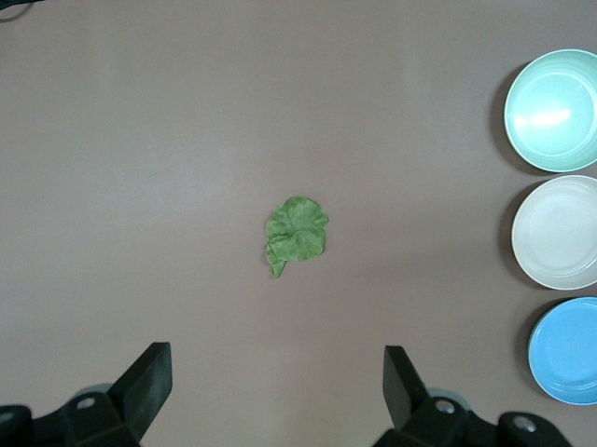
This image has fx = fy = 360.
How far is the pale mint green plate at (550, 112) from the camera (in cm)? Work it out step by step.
Real span ~ 19.1 cm
Edges: (550, 52), (550, 170)
Apparent span = 170 - 52 = 118 px
Distance from the camera = focal length * real span / apparent span = 360 * 19.1 / 118 = 58.3 cm
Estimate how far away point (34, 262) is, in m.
0.651
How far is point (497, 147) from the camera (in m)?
0.620
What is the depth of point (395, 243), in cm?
64.0
